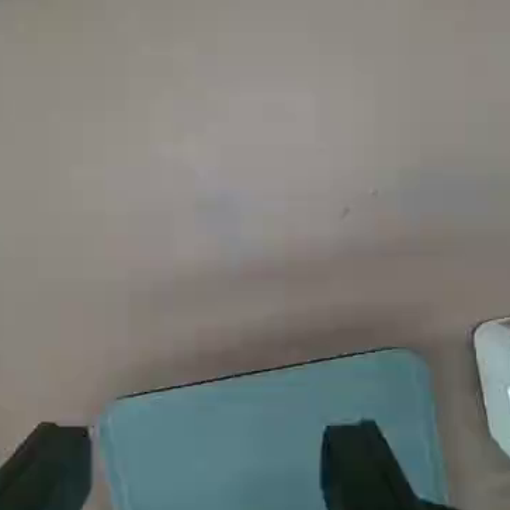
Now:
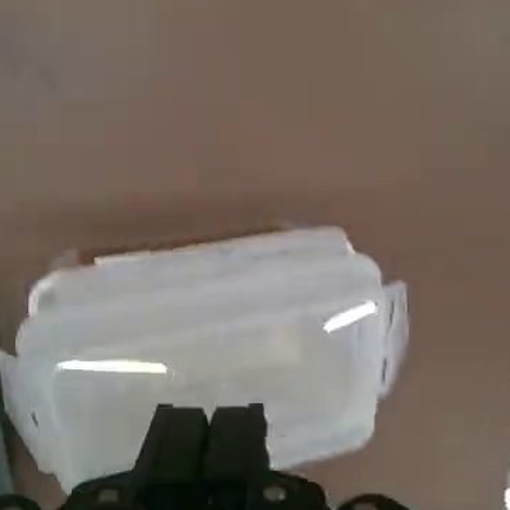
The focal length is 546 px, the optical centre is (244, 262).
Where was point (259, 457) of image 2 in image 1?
on the gripper
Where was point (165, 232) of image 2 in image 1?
out of view
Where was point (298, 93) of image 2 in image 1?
out of view
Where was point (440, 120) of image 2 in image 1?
out of view
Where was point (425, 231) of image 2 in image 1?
out of view
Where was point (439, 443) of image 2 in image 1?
out of view
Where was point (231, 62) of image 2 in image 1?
out of view
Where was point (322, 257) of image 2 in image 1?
out of view
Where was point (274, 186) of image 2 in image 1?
out of view
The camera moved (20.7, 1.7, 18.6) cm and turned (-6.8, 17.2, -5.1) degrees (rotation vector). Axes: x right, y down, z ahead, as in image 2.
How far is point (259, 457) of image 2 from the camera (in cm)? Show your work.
Match in image 1: it moves with the camera, so can't triangulate
Estimated depth ≈ 11.6 cm
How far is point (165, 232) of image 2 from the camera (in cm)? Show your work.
Match in image 1: out of view, so can't triangulate
Estimated depth ≈ 44.9 cm
